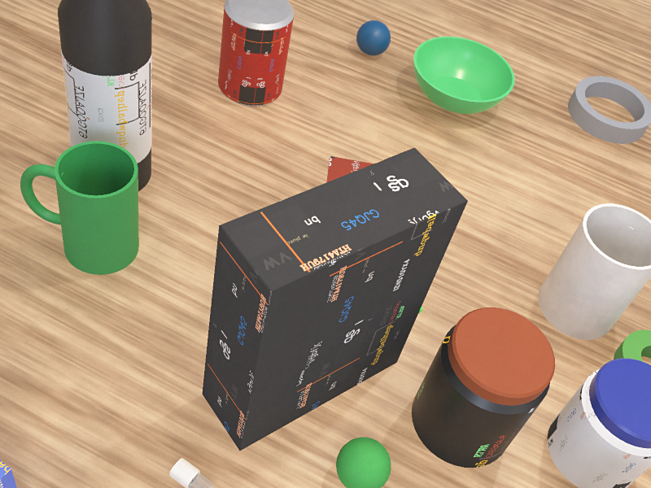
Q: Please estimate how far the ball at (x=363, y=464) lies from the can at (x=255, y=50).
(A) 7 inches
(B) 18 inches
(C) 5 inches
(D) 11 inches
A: B
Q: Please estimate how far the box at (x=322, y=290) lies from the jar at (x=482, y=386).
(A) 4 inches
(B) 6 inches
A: B
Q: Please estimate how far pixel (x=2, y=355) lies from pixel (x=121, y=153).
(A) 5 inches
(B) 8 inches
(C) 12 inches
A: B
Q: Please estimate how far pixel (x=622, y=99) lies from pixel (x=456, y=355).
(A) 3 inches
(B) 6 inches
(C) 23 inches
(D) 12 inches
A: C
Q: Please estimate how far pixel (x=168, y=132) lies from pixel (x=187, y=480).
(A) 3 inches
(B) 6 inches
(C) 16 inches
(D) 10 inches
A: C
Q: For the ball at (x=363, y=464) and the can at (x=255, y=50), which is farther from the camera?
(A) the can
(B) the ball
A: A
